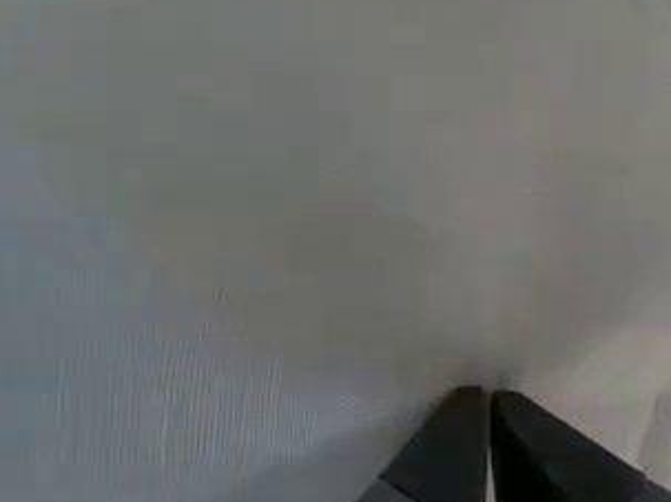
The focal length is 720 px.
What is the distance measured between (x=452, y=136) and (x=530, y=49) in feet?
0.050

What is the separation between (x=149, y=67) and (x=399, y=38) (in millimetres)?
31

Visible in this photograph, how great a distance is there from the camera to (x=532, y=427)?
0.084 meters

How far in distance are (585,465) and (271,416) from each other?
0.052 m

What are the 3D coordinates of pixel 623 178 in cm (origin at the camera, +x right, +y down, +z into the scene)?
(4.3, -1.1, 10.4)

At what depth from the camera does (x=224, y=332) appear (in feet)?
0.345

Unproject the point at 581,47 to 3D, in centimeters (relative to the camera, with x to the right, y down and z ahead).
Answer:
(3.4, -2.8, 9.6)

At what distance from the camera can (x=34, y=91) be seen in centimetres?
9.2

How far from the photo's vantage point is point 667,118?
0.101m

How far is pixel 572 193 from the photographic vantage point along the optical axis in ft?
0.341

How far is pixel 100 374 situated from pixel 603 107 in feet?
0.264

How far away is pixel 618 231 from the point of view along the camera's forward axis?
0.351 ft

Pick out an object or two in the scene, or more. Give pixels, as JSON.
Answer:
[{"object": "pale grey napkin", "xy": [271, 162]}]

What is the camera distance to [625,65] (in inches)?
3.85

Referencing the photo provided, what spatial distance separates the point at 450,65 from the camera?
95mm
